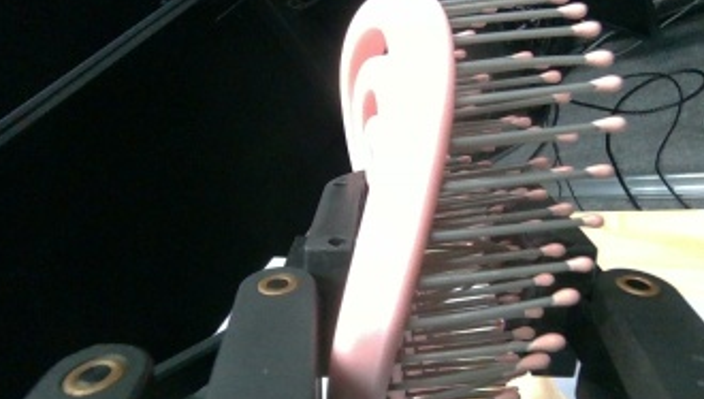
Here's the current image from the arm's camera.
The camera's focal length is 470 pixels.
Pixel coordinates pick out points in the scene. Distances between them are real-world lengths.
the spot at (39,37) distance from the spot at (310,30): 66.2 cm.
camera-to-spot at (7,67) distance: 101.2 cm.
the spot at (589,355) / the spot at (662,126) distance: 147.8 cm.
